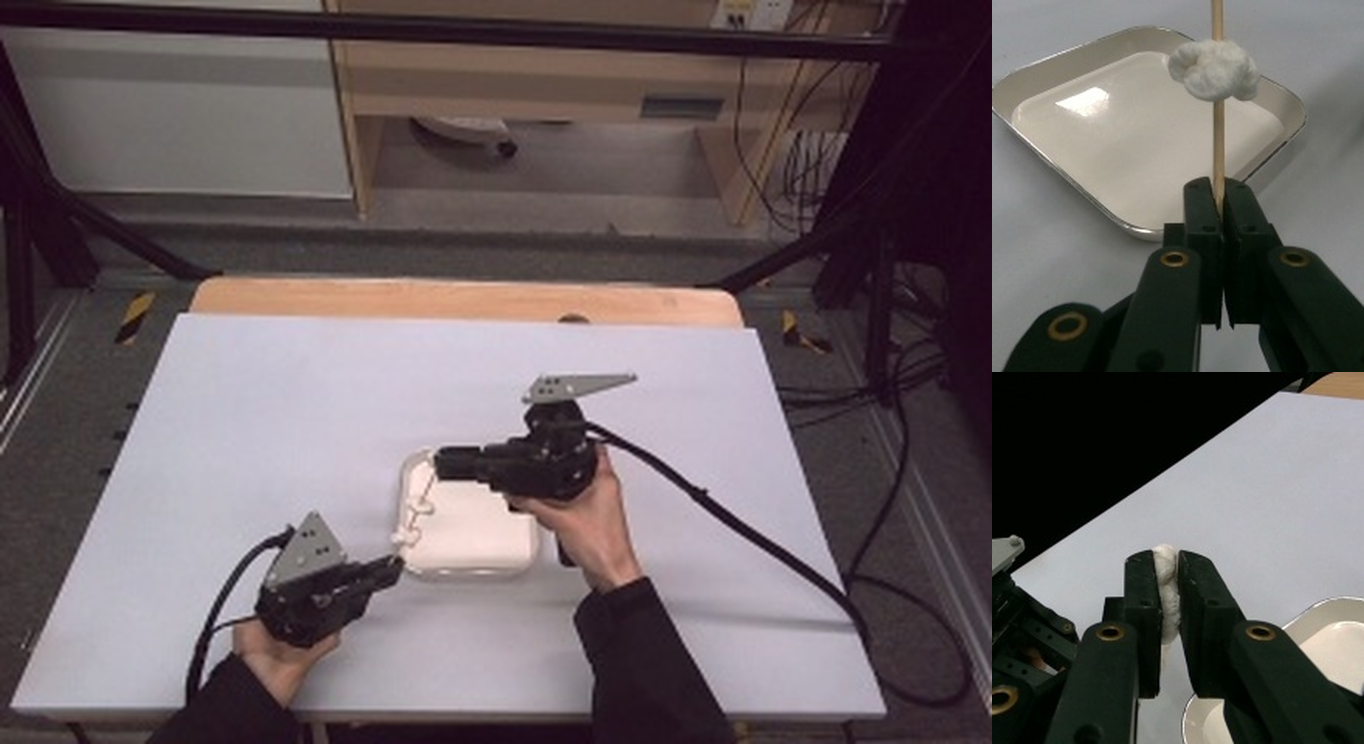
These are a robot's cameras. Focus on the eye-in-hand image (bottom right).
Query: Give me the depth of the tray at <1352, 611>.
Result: 23.8 cm
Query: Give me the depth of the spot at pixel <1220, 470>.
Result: 45.7 cm
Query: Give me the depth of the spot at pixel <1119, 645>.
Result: 6.5 cm
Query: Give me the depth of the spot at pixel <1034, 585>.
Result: 44.2 cm
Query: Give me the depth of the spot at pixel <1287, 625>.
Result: 23.9 cm
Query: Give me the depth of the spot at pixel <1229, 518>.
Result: 37.7 cm
